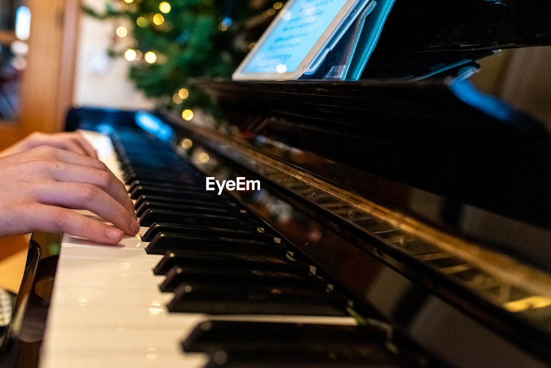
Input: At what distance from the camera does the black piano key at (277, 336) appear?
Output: ~12.8 inches
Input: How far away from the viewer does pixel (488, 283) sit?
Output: ~12.8 inches
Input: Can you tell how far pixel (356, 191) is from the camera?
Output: ~16.4 inches
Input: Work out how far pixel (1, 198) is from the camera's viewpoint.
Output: ~16.4 inches
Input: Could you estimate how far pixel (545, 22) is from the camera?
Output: ~16.6 inches
